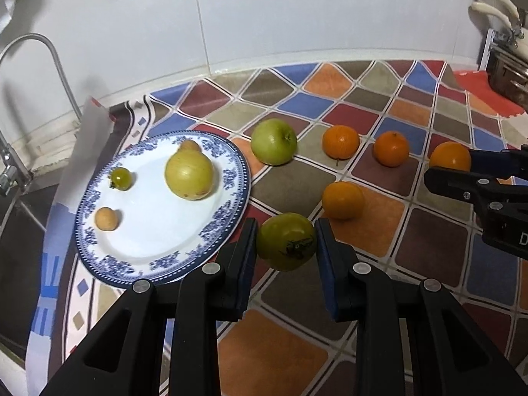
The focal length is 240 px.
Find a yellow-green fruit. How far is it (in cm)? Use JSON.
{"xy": [188, 174], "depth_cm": 20.3}
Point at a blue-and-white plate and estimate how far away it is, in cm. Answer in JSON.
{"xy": [96, 262], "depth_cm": 15.5}
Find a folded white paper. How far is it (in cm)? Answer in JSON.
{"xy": [86, 133], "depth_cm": 26.8}
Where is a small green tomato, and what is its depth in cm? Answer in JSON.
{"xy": [121, 178], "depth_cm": 22.8}
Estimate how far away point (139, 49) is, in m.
0.313
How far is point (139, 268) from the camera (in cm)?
16.0
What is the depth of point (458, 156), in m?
0.134
